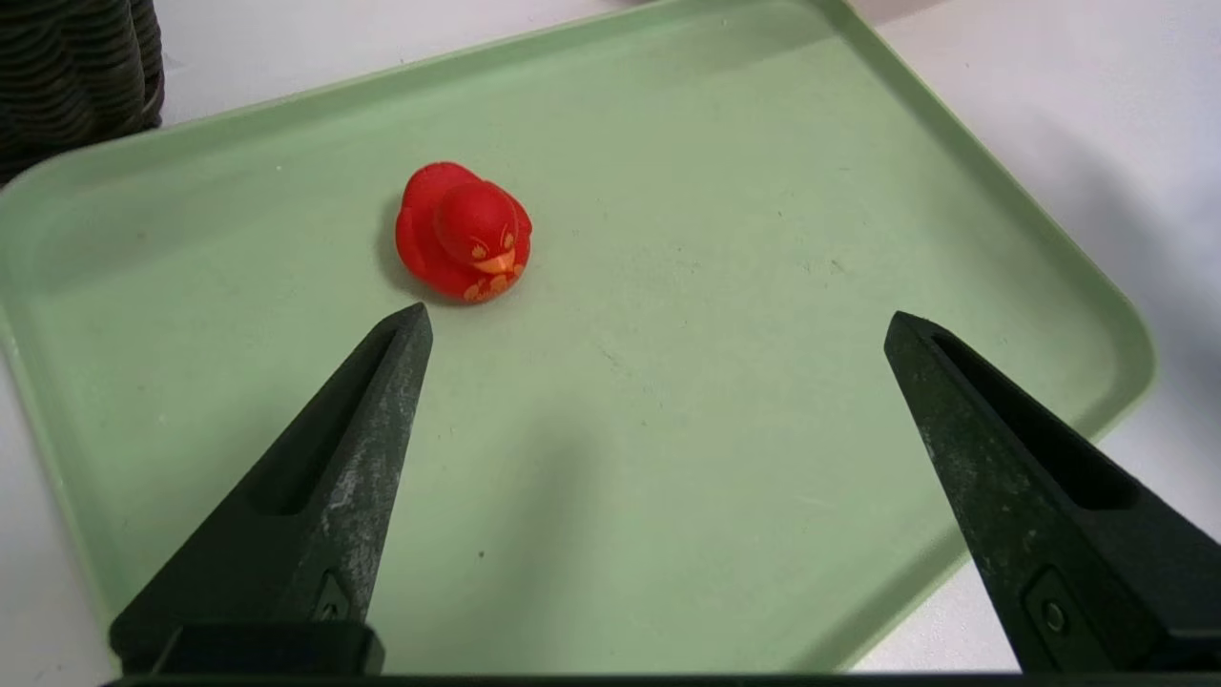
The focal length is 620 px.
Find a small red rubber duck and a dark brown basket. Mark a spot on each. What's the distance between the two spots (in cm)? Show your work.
Small red rubber duck: pixel (464, 227), depth ~ 18.8 cm
Dark brown basket: pixel (82, 77), depth ~ 17.8 cm
Offset across the image ~ 11.8 cm
Depth offset = 18.8 - 17.8 = 1.0 cm
Distance = sqrt(offset across the image**2 + depth offset**2) = sqrt(11.8**2 + 1.0**2) = 11.8 cm
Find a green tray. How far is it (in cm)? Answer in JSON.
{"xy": [672, 513], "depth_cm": 20.2}
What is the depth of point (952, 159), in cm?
30.5
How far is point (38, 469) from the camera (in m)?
0.174
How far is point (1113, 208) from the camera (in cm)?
31.6
